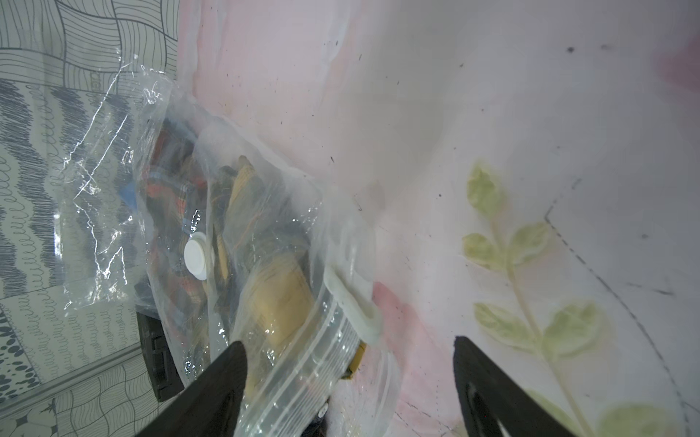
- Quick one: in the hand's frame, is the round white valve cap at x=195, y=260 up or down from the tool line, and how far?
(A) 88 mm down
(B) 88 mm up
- (A) 88 mm down
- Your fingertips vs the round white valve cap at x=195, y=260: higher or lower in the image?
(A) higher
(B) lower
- (B) lower
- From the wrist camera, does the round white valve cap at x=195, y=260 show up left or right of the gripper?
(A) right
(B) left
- (B) left
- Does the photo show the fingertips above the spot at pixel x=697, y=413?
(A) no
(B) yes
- (B) yes
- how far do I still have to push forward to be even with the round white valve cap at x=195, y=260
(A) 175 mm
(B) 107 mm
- (A) 175 mm
